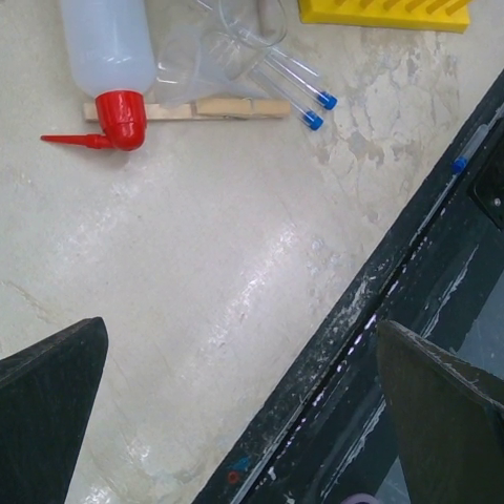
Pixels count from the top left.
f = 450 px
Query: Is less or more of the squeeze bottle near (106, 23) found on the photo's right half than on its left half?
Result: less
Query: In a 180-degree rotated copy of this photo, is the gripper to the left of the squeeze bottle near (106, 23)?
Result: yes
